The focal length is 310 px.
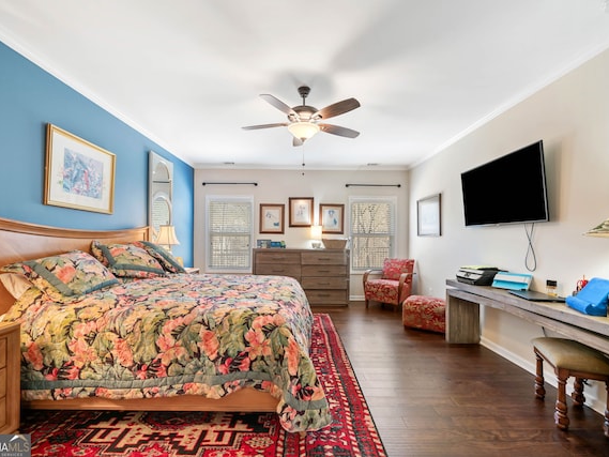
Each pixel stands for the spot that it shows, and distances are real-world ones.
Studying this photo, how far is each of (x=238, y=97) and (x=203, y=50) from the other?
2.50 feet

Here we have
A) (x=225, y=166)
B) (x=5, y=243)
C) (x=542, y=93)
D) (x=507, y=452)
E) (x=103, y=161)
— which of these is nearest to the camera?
(x=507, y=452)

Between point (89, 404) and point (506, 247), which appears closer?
point (89, 404)

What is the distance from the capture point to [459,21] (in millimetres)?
1964

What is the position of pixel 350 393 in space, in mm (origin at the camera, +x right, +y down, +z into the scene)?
(349, 1250, 2359)

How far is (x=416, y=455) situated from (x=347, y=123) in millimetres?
3203

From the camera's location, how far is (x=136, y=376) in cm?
186

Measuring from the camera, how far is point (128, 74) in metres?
2.66

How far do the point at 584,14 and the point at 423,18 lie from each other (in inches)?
38.1

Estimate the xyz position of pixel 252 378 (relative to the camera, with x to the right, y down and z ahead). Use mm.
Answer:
(-311, 887, 1842)

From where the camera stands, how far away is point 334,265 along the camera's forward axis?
543cm

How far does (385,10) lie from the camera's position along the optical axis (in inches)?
73.8

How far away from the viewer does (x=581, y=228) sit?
232 cm

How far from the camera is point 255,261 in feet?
17.9

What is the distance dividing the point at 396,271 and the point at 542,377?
10.5 feet

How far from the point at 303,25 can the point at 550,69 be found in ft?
6.70

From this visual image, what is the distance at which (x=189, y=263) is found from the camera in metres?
5.82

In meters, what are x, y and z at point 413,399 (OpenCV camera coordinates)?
(0.80, 1.26, 2.28)

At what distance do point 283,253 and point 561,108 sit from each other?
13.4 feet

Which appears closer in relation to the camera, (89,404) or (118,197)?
(89,404)

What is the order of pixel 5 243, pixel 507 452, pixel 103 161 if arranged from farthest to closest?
pixel 103 161
pixel 5 243
pixel 507 452

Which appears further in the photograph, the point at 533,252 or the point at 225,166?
the point at 225,166

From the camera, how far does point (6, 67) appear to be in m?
2.18
